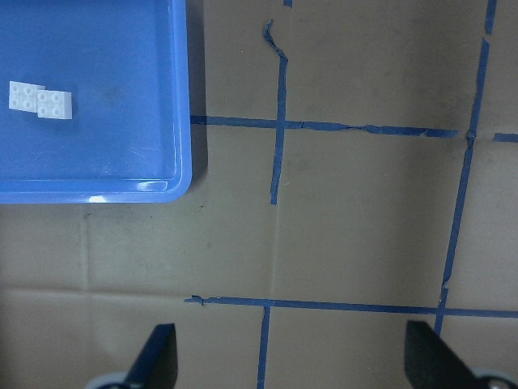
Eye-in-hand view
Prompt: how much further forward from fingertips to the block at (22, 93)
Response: Around 296mm.

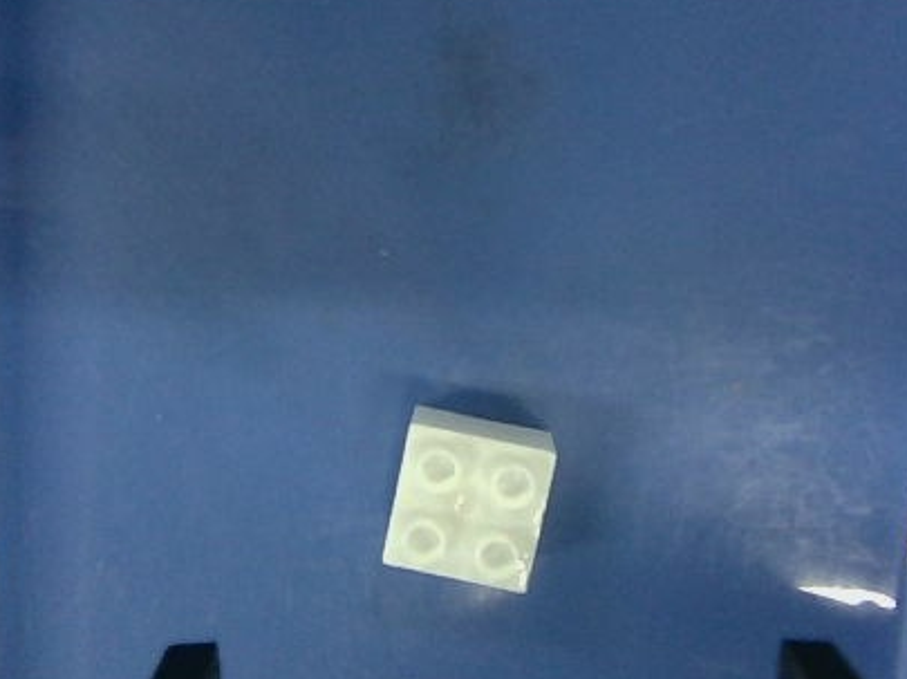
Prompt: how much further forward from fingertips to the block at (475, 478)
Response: Around 67mm.

